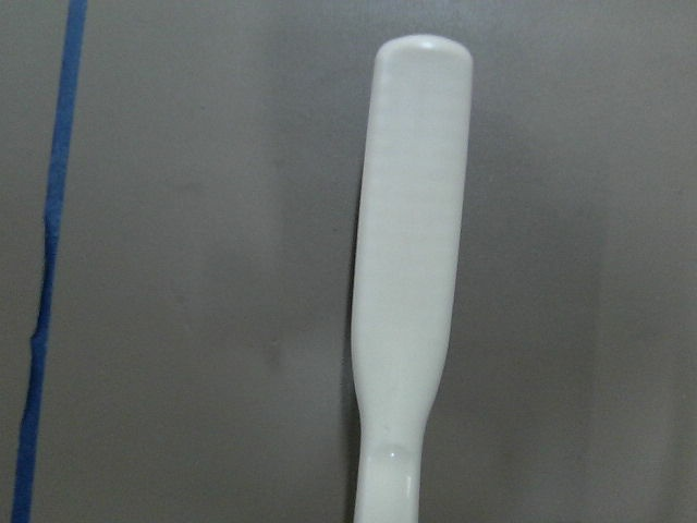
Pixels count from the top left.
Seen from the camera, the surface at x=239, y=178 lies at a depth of 25.9 centimeters.
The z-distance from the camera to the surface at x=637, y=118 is 24.7 centimeters.
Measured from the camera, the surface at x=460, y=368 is 25.2 centimeters away.
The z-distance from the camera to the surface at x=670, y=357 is 24.7 centimeters.
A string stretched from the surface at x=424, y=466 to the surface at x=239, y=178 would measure 17.4 centimeters.
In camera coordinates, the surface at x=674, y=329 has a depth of 24.7 centimeters.
